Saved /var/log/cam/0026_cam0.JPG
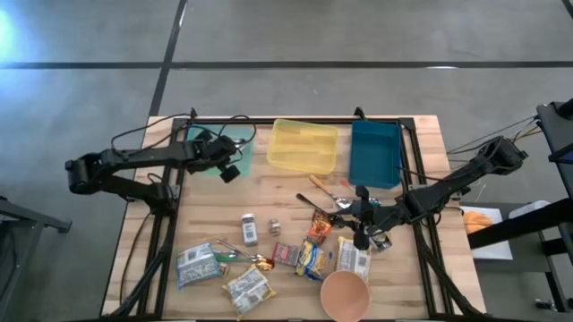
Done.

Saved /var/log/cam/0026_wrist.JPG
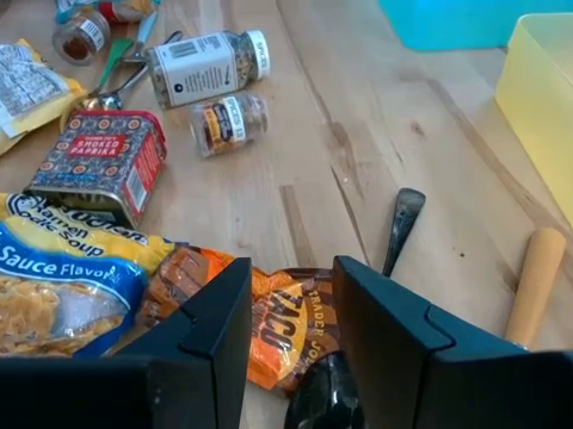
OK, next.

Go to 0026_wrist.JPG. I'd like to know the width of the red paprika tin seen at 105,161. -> 2.8 in
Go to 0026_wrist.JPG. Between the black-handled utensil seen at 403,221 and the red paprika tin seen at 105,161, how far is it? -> About 7.9 in.
